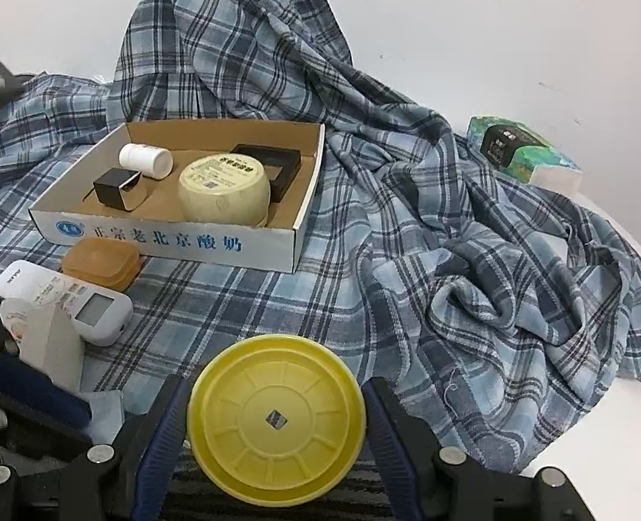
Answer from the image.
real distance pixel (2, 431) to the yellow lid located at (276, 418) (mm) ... 96
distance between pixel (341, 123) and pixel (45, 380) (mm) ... 352
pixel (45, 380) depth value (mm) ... 114
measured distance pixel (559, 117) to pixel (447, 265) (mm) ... 430
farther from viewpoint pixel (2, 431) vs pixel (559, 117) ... pixel (559, 117)
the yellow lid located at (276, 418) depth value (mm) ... 112
